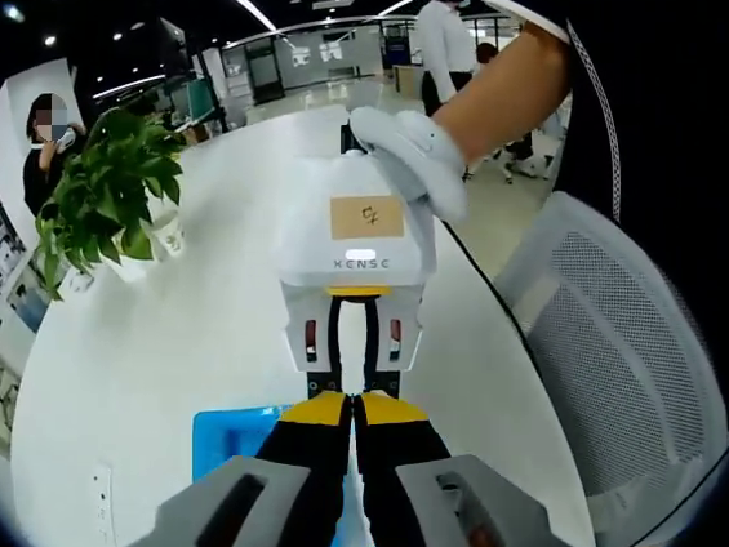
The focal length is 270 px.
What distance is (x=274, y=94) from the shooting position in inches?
187.04

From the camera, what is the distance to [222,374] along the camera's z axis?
11.43 inches

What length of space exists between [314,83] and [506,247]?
5.481m

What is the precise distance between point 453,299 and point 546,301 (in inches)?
5.02

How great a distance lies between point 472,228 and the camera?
1651 millimetres

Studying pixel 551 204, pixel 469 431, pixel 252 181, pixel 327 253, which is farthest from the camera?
pixel 252 181

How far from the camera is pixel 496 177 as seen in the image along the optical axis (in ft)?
6.903

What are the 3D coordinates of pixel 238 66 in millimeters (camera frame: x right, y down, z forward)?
(-2552, -4304, 3978)

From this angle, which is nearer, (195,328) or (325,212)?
(325,212)

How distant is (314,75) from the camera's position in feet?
15.285

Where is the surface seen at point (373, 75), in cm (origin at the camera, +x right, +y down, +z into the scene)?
(25.6, -436.2, 486.8)

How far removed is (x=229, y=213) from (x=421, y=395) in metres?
0.550

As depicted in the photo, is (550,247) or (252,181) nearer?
(550,247)

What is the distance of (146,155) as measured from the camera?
315 millimetres

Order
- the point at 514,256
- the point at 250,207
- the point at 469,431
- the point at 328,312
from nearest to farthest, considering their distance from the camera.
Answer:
1. the point at 328,312
2. the point at 469,431
3. the point at 514,256
4. the point at 250,207

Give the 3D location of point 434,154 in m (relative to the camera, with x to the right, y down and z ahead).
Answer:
(0.026, -0.044, 0.092)

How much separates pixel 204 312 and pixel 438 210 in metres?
0.386

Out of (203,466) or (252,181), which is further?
(252,181)

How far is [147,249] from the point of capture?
361mm

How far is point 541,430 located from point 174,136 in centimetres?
73.5

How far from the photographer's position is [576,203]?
22.7 cm

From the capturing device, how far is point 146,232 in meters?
0.353

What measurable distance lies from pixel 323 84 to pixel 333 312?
6.284 meters
